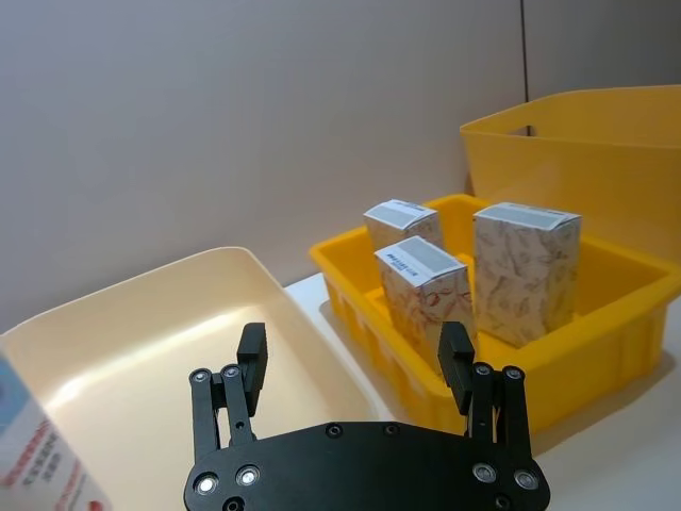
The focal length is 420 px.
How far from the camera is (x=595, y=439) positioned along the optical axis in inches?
9.58

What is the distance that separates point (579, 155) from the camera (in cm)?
37.1

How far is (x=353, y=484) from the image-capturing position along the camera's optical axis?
0.119 meters

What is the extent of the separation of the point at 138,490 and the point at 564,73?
689 mm

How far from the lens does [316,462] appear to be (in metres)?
0.125

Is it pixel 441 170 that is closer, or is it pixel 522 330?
pixel 522 330

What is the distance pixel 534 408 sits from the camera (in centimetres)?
23.9

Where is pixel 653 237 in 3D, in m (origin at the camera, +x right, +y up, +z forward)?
(0.262, 0.016, 0.346)

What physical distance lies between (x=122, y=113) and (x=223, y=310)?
8.63 inches

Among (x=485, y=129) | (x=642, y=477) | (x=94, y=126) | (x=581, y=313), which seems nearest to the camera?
(x=642, y=477)

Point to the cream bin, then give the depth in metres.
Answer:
(161,309), 0.439 metres

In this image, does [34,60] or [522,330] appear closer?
[522,330]

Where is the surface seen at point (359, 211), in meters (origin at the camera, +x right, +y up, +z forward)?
(0.024, 0.057, 0.520)

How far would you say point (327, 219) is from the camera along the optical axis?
1.663 feet

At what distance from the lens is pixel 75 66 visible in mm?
360

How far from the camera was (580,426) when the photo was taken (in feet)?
0.829

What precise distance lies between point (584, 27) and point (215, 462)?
0.699 meters

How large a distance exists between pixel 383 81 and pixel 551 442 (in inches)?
15.59
